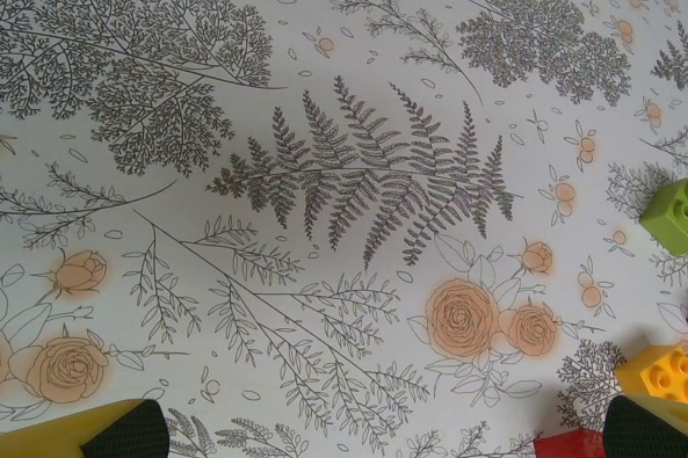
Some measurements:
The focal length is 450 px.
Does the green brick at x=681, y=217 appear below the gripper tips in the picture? no
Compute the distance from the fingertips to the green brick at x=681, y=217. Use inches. 9.3
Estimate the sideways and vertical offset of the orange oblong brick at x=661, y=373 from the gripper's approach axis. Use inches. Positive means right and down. (5.6, 3.3)
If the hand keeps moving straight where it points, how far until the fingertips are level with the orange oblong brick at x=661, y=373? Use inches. 4.3
